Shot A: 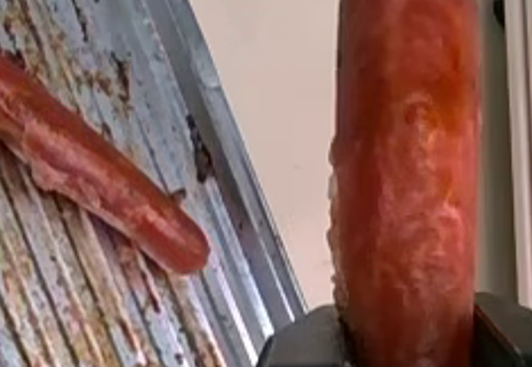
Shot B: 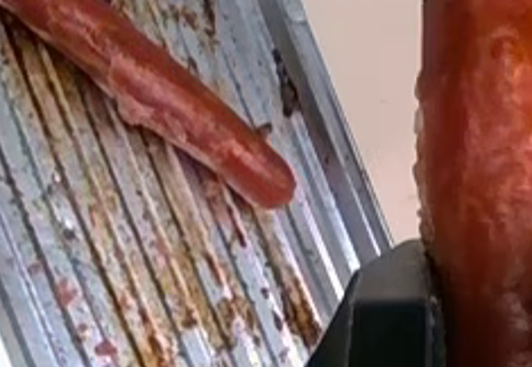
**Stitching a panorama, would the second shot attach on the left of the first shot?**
Yes.

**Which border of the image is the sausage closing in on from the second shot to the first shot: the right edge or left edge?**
Left edge.

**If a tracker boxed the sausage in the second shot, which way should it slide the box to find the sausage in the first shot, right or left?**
Left.

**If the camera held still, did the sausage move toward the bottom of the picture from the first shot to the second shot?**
No.

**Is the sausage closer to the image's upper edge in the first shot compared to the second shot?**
No.

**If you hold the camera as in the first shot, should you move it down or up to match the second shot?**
Down.

